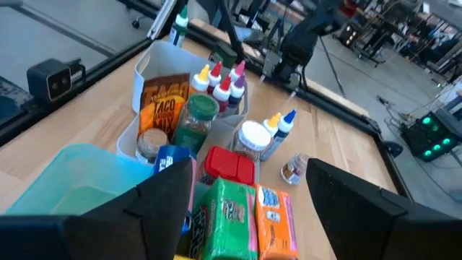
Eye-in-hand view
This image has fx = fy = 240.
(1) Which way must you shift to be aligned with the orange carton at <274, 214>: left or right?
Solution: right
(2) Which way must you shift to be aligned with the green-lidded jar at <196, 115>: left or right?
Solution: left
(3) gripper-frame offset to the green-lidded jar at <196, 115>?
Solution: left by 2.1 inches / down by 1.4 inches / forward by 7.7 inches
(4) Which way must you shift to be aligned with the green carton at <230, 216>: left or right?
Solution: left
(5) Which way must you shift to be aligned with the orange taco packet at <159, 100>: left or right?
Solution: left
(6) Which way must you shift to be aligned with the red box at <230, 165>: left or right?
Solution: left
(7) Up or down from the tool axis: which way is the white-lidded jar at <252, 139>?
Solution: down
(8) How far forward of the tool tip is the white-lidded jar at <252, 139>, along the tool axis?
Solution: 7.6 inches
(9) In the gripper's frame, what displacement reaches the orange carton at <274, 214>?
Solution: right by 1.2 inches / down by 3.7 inches / forward by 3.1 inches
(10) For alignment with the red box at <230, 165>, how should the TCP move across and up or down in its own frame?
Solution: left by 0.4 inches / down by 3.6 inches
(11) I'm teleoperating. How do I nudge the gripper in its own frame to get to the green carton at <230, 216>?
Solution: left by 0.4 inches / down by 3.2 inches / forward by 2.4 inches
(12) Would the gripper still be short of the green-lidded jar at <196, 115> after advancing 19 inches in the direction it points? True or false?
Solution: false
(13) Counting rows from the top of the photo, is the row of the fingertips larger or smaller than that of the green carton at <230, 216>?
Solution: smaller
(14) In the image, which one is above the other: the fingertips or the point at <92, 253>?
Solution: the fingertips
